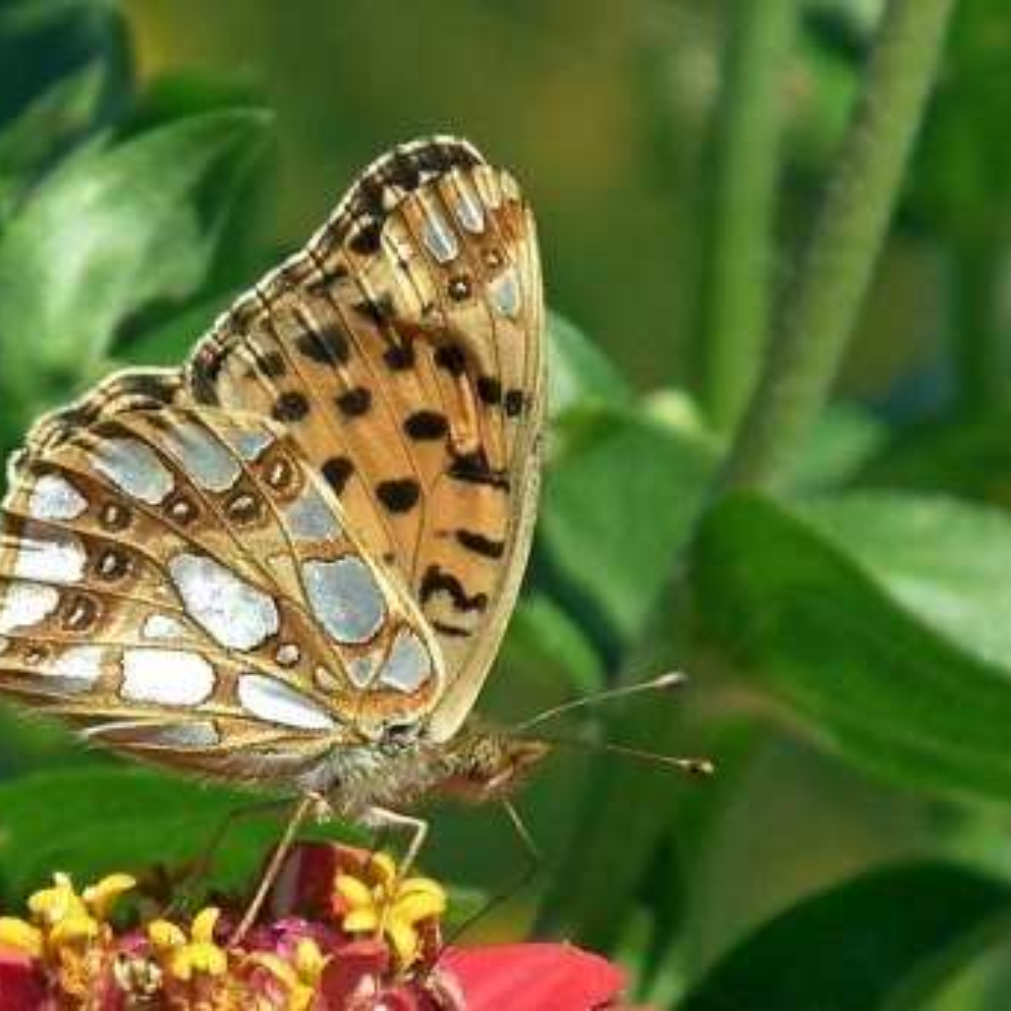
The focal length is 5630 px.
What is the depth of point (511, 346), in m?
0.220
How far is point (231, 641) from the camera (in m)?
0.220
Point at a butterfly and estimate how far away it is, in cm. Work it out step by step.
Location: (299, 514)
Endpoints: (128, 756), (517, 184)
Size in the image = √((517 − 128)² + (756 − 184)²) = 692 px
Physical size ≈ 2.7 cm
Distance = focal length × physical size ÷ size in the image = 5630 × 2.7 ÷ 692 = 22.0 cm
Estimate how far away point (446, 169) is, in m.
0.222
